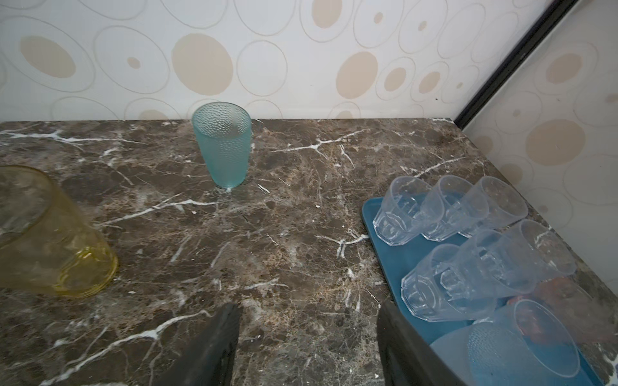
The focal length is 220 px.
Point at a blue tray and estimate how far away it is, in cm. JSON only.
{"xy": [397, 259], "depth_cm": 36.5}
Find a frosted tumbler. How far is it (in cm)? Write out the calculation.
Pixel: (222, 121)
Endpoints: (201, 151), (250, 136)
Size in pixels = sqrt((250 - 201)**2 + (151 - 136)**2) = 51 px
Physical size ~ 7.4 cm
Distance from the camera = focal length * physical size / size in pixels = 220 * 7.4 / 51 = 31.9 cm
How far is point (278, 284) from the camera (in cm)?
31.0
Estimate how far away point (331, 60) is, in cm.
47.5
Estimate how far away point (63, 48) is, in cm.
33.7
